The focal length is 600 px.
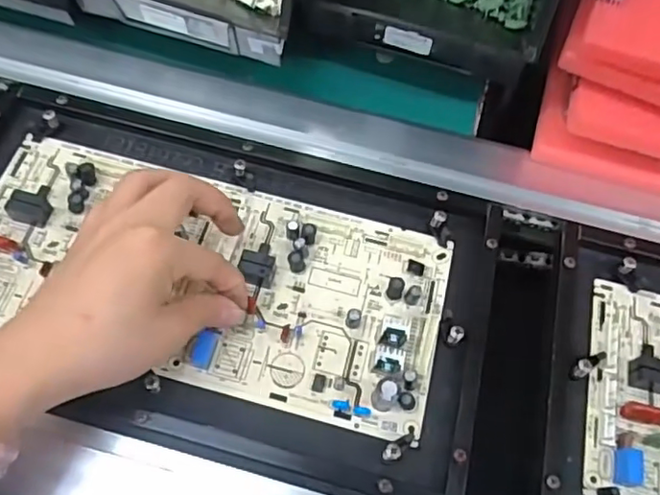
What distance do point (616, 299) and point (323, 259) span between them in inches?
7.15

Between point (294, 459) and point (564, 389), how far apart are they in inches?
6.07

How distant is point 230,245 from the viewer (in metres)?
0.36

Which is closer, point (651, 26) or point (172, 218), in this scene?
point (172, 218)

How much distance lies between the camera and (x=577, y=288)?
36.9 cm

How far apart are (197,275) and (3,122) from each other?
0.668 ft

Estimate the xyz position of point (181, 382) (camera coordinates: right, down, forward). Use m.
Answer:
(-0.082, 0.075, 0.328)

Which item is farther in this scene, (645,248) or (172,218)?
(645,248)

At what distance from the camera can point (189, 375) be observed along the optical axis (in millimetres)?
330

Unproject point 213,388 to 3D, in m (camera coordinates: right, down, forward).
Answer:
(-0.065, 0.078, 0.328)

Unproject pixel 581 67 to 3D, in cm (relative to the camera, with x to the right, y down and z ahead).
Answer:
(14.6, -10.4, 34.9)

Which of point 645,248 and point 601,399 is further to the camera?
point 645,248

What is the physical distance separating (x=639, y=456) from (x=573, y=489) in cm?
3.8

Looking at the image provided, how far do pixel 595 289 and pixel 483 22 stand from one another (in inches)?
7.84

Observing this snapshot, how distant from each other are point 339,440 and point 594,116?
0.24 m

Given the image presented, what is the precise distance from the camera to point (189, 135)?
1.335 ft

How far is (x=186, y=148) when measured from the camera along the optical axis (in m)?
0.40

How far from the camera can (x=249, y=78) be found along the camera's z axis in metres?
0.43

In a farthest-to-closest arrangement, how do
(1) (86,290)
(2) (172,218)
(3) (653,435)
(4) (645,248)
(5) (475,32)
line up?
(5) (475,32) → (4) (645,248) → (3) (653,435) → (2) (172,218) → (1) (86,290)

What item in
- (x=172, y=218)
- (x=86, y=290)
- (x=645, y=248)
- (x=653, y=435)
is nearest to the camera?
(x=86, y=290)

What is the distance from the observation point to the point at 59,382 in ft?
0.83

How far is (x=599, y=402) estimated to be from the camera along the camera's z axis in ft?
1.11

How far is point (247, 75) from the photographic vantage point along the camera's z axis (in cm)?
42.6
